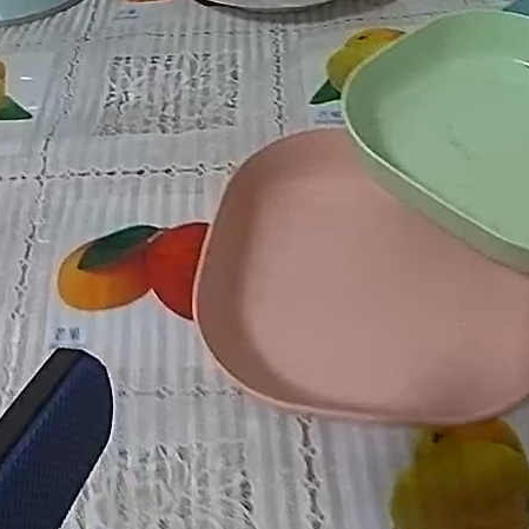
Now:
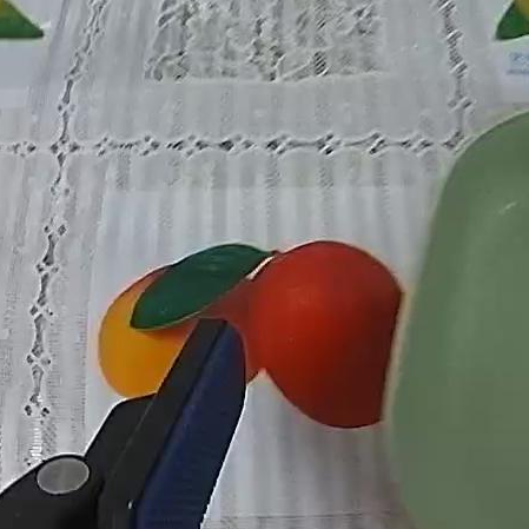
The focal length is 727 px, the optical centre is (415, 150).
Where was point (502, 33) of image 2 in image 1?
[316, 100]
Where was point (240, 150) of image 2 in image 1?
[149, 174]
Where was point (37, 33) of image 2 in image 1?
[27, 115]
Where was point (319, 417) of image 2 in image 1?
[182, 313]
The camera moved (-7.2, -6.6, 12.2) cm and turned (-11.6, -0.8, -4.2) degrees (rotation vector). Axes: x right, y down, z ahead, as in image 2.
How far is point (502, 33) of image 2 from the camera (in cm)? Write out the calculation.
Same point in image 1: (316, 100)
Lens distortion: small
With the camera's turn undone = (316, 100) rotated by (11.6, 0.8, 4.2) degrees = (333, -59)
Parallax in x = 333 − 502 = -169 px
Pixels from centre = 333 − 415 = -82 px
Depth = (focal length × move right − pixels from centre × move ahead) ÷ parallax = (727 × (-7.2) − (-82) × 12.2) ÷ (-169) = (-5234.4 − (-1000.4)) ÷ (-169) = -4234 ÷ (-169) = 25.1 cm
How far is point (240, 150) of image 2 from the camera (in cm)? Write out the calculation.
Same point in image 1: (149, 174)
Lens distortion: too large to triangulate
Depth ≈ 21.4 cm
